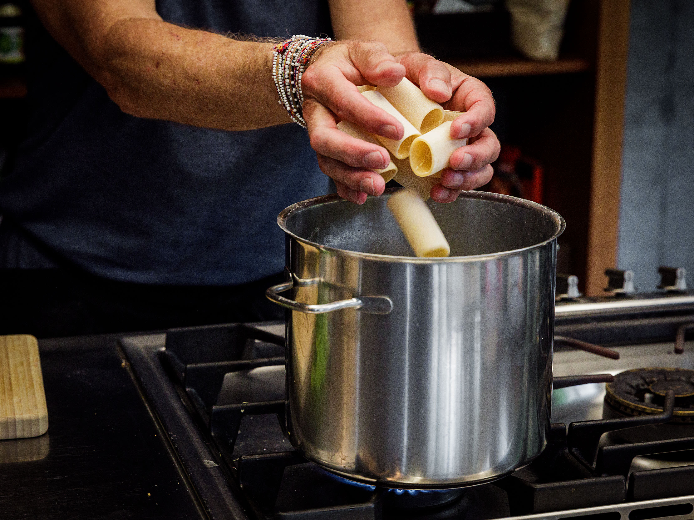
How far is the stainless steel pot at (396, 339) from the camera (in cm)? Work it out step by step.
Edge pixels: (389, 189), (389, 486)
Actual size ≈ 27.0 cm
Size in the image = 486 − 189 = 297 px
Focal length ≈ 1640 px
Distance from the camera = focal length × actual size / size in the image = 1640 × 27.0 / 297 = 149.1 cm
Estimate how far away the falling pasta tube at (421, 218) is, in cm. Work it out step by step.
Edge pixels: (398, 191), (437, 256)
Actual size ≈ 7.5 cm
Size in the image = √((437 − 398)² + (256 − 191)²) = 76 px
Distance from the camera = focal length × actual size / size in the image = 1640 × 7.5 / 76 = 161.8 cm
